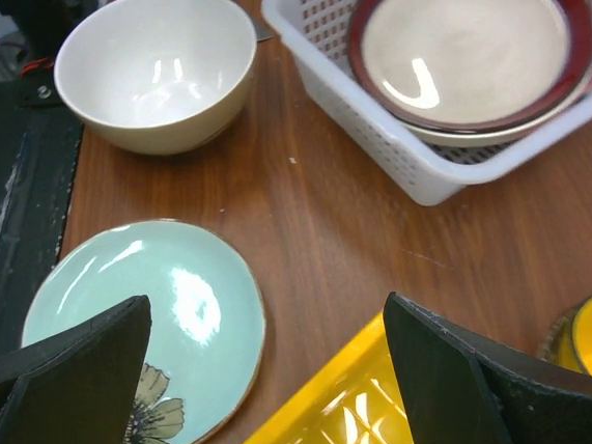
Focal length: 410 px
To centre the flowered pale-green plate seen at (x=197, y=282) by trimming the frame, which side should I trim, left or right?
(1) left
(2) right
2
A puck slides from the dark red-rimmed bowl seen at (x=557, y=93) horizontally toward the left border of the image. Will it go over the image's central vertical line?
(1) yes
(2) no
1
